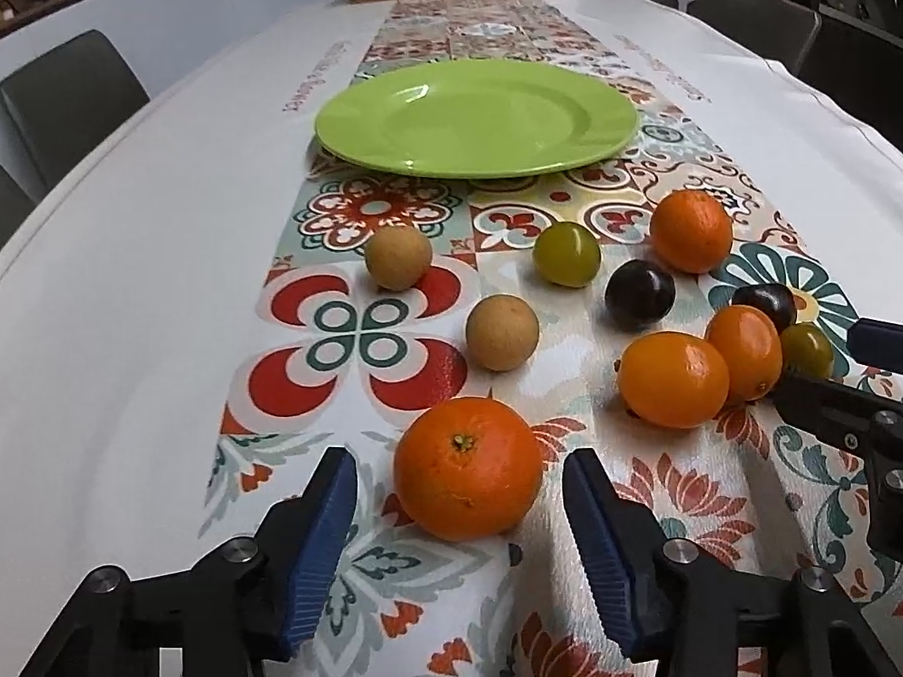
- the round orange mandarin at (x=468, y=468) est. width: 40 millimeters
- distance camera to the round orange mandarin at (x=468, y=468): 117 millimeters
- the empty lime-green plastic plate at (x=477, y=117) depth (from camera): 320 millimeters
- the empty lime-green plastic plate at (x=477, y=117)–the round orange mandarin at (x=468, y=468) distance: 276 millimeters
